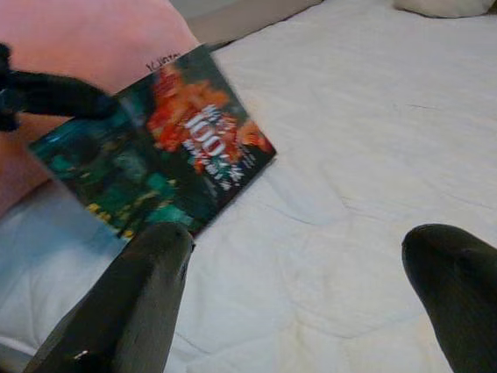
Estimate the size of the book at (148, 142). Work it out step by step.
True size ~ 14.2 cm
Opposite edges: (116, 94), (204, 226)
Apparent size = sqrt((204 - 116)**2 + (226 - 94)**2) = 159 px
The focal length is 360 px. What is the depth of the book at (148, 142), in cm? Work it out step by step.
Distance = focal length * true size / apparent size = 360 * 14.2 / 159 = 32.2 cm
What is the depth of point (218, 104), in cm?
38.4
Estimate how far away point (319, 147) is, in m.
0.454
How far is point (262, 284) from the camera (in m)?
0.299
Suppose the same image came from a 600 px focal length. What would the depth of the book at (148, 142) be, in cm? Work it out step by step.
Distance = focal length * true size / apparent size = 600 * 14.2 / 159 = 53.6 cm
